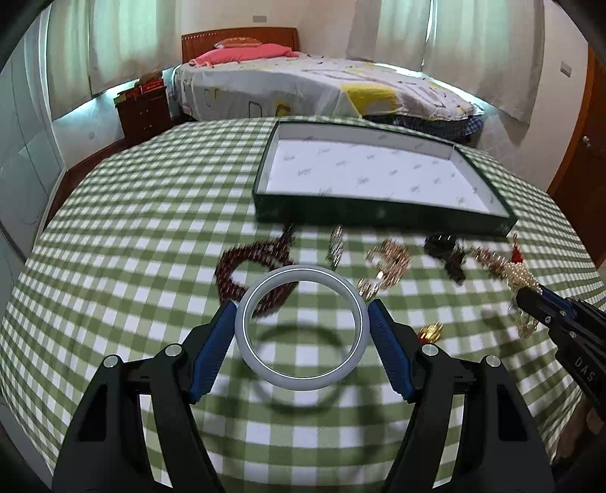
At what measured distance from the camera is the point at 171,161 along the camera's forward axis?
320mm

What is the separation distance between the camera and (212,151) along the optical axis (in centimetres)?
33.6

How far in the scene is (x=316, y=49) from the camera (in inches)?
75.19

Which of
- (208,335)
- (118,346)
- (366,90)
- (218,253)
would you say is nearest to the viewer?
(208,335)

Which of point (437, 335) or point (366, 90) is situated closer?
point (437, 335)

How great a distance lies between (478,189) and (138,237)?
0.473 metres

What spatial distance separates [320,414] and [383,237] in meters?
0.167

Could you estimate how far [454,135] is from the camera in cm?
101.8

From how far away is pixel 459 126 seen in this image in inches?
38.47

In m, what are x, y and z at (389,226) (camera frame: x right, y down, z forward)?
(0.089, -0.019, 0.227)

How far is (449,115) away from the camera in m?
0.839

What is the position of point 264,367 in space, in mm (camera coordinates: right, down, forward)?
(-18, 57, 97)

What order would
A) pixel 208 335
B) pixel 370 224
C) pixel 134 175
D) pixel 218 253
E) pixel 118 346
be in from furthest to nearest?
pixel 134 175, pixel 370 224, pixel 218 253, pixel 118 346, pixel 208 335

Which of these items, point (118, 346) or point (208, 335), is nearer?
point (208, 335)

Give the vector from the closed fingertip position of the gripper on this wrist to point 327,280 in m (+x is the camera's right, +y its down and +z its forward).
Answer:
(0.014, -0.015, 0.000)

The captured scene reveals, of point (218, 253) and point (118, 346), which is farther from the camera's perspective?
point (218, 253)

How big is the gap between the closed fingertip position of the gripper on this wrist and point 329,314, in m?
0.044

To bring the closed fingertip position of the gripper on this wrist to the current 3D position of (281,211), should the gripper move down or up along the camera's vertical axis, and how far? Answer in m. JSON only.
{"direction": "up", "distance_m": 0.065}

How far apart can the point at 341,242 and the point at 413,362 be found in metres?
0.151

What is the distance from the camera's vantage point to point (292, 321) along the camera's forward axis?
16.1cm

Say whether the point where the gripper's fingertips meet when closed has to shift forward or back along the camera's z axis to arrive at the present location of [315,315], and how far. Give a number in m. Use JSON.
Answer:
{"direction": "forward", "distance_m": 0.034}

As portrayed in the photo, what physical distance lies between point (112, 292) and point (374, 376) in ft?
0.762

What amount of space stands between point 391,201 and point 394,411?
0.172 metres

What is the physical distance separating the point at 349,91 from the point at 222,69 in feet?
2.800

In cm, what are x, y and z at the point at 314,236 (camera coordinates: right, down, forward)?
(1.0, -0.7, 21.7)

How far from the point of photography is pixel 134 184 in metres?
0.279

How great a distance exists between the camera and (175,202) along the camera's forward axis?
247mm
